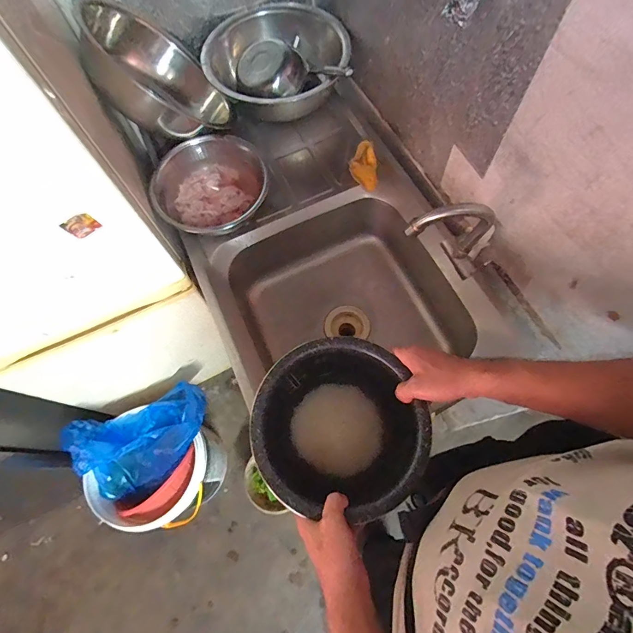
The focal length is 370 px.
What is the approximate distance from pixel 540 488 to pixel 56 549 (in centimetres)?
169.2

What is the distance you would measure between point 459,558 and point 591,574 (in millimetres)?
100

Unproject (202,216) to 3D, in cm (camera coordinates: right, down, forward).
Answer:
(-24.3, -21.3, 79.0)

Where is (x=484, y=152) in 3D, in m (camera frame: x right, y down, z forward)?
(0.285, -0.278, 0.629)

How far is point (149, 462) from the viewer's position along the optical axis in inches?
41.51

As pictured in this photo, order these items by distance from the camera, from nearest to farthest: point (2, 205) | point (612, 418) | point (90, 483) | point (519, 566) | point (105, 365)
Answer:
point (519, 566) < point (612, 418) < point (2, 205) < point (90, 483) < point (105, 365)

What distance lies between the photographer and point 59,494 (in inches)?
54.11

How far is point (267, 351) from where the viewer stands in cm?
85.5

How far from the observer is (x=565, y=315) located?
0.598m

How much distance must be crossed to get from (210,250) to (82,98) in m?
0.336

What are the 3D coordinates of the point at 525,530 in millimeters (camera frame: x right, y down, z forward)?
(151, 155, 267)

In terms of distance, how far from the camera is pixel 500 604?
0.246m

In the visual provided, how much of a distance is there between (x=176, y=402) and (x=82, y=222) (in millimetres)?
672

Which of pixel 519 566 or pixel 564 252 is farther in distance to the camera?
pixel 564 252

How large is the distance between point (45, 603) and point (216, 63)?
1.746m

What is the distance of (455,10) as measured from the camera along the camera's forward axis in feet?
1.647

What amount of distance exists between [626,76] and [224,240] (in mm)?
673

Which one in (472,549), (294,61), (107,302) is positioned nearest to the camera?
(472,549)

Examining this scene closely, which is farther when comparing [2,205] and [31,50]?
[31,50]

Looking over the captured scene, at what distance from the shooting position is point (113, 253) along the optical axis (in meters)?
0.660

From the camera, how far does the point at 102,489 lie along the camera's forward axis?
101.7 centimetres

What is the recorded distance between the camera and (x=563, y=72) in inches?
17.63

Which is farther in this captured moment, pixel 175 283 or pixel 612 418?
pixel 175 283
